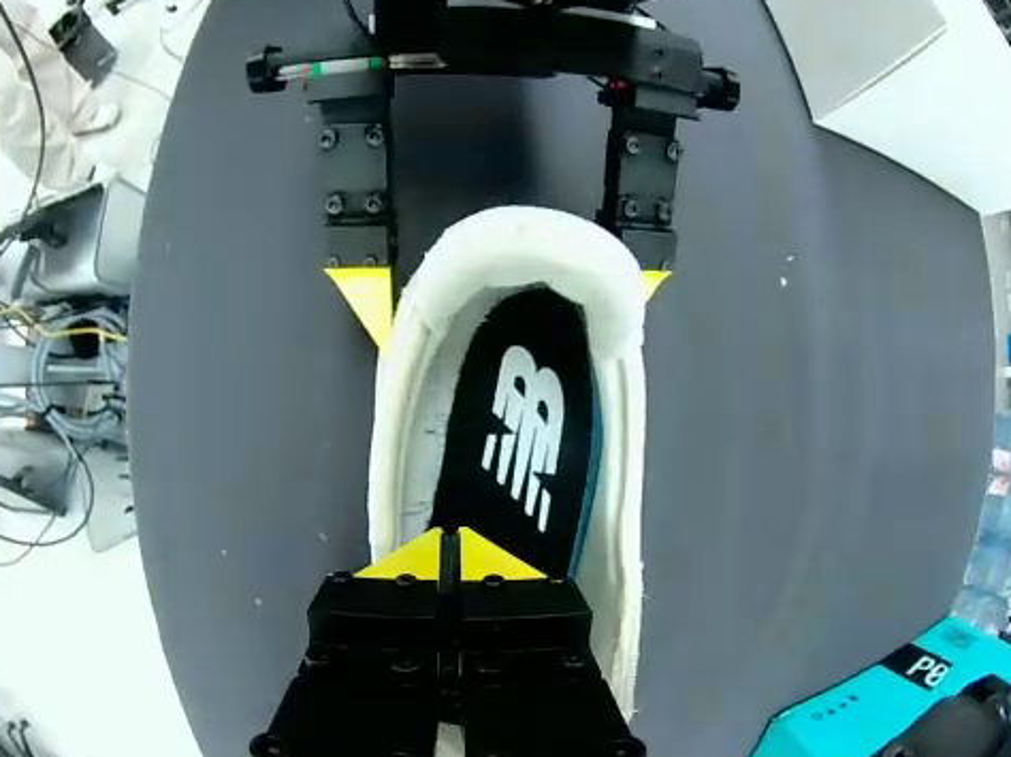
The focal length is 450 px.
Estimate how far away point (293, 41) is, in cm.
19.7
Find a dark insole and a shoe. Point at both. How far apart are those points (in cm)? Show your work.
Dark insole: pixel (523, 438), depth ≈ 15.1 cm
Shoe: pixel (508, 389), depth ≈ 15.2 cm
Offset across the image ≈ 1.7 cm
Depth offset = 15.2 - 15.1 = 0.1 cm
Total distance = √(offset across the image² + depth offset²) = √(1.7² + 0.1²) = 1.7 cm
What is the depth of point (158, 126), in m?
0.972
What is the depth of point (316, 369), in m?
0.195
